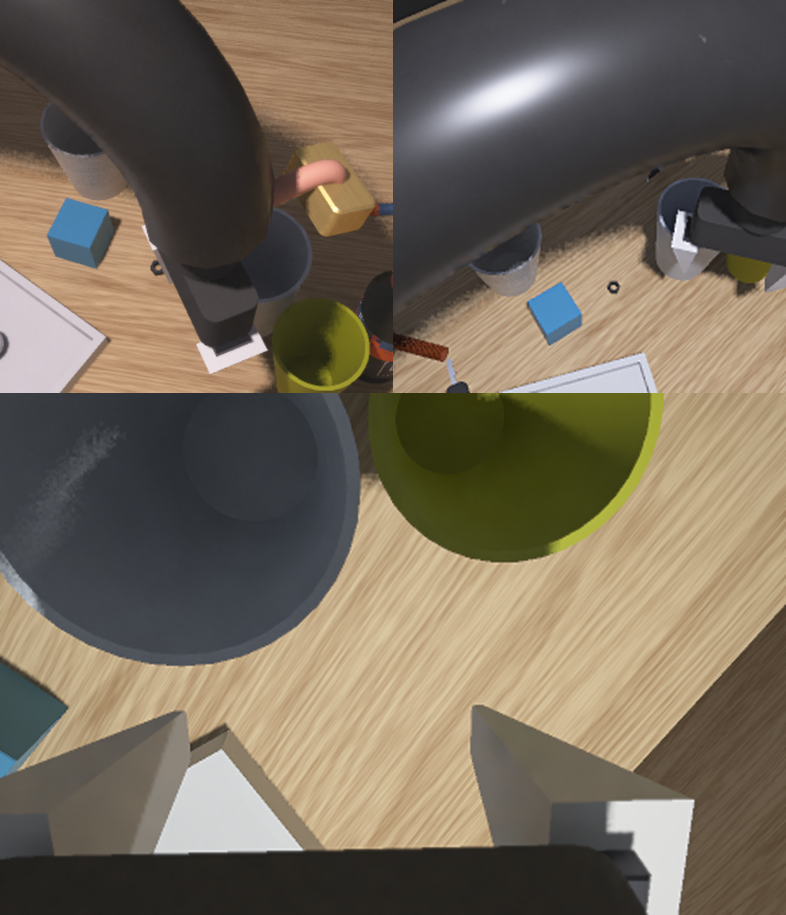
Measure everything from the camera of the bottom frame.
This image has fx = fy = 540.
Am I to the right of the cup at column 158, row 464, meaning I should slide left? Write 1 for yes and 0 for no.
1
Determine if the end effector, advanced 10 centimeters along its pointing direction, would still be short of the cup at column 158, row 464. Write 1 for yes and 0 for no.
0
